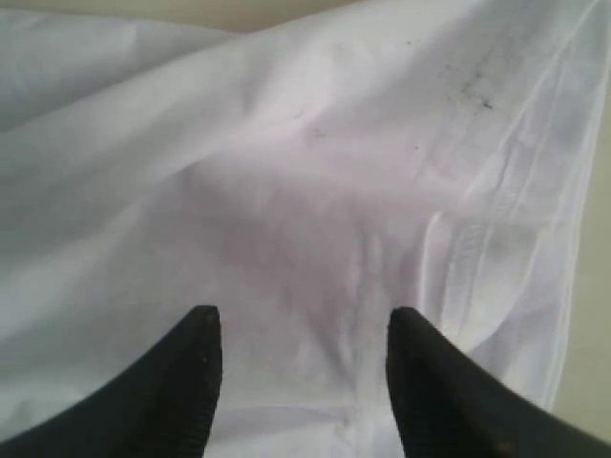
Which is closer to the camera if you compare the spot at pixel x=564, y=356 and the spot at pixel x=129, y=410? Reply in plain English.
Checking the spot at pixel x=564, y=356 against the spot at pixel x=129, y=410, the one with less depth is the spot at pixel x=129, y=410.
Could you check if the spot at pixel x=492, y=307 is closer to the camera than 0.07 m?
no
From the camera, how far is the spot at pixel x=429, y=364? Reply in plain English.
From the viewpoint of this photo, the spot at pixel x=429, y=364 is 0.089 m away.
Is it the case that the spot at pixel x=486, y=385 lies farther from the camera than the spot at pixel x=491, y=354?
no
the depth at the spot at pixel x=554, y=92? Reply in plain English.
From the viewpoint of this photo, the spot at pixel x=554, y=92 is 0.161 m away.
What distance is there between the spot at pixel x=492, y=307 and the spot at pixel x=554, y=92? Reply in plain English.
Measured in 3D, the distance from the spot at pixel x=492, y=307 to the spot at pixel x=554, y=92 is 0.076 m.
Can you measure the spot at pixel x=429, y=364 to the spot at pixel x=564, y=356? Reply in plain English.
The distance of the spot at pixel x=429, y=364 from the spot at pixel x=564, y=356 is about 0.106 m.
